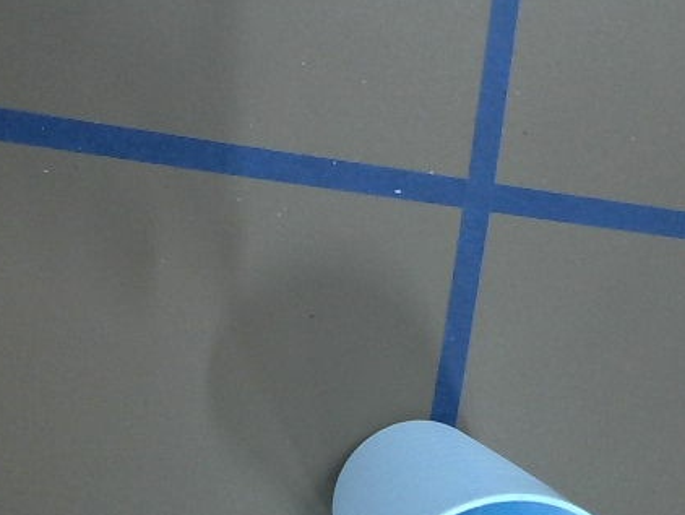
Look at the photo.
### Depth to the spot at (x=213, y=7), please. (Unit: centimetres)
23.5 cm.

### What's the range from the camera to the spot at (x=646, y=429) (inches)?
11.2 in.

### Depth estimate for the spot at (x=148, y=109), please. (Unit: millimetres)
236 mm.

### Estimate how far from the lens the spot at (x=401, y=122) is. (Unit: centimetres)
25.1 cm.

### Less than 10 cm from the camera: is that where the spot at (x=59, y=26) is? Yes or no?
No.

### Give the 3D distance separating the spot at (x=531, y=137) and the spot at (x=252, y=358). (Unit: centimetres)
12.2 cm.

